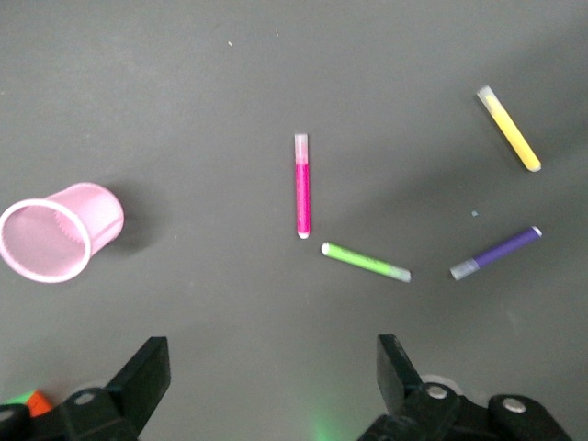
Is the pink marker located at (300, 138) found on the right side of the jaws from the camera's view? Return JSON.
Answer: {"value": true}
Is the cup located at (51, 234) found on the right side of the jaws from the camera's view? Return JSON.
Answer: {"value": false}
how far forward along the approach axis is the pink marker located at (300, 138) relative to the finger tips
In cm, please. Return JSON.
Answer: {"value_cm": 28.6}
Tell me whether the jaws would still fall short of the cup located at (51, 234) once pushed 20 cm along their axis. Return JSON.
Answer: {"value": true}
